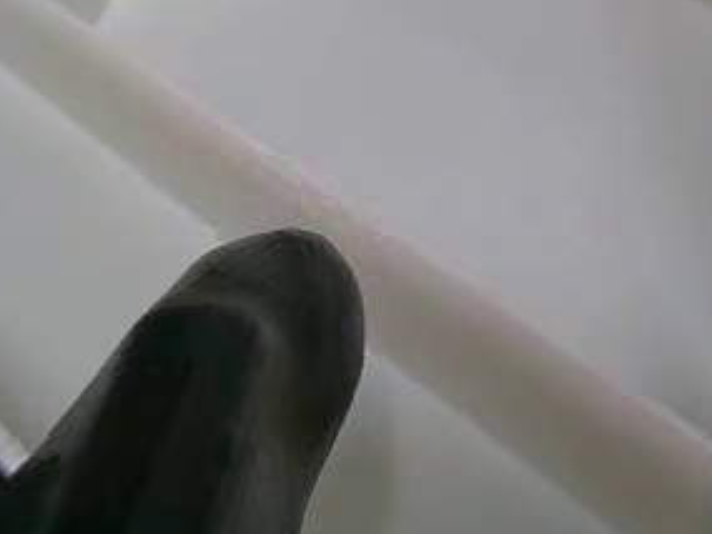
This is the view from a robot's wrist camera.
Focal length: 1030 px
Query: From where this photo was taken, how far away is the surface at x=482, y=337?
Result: roughly 0.127 m
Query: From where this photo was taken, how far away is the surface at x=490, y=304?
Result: roughly 0.126 m
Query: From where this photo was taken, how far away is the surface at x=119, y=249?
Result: roughly 0.155 m
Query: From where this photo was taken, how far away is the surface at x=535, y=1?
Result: roughly 0.192 m
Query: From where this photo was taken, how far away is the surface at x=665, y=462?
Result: roughly 0.114 m
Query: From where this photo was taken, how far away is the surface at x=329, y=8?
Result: roughly 0.193 m
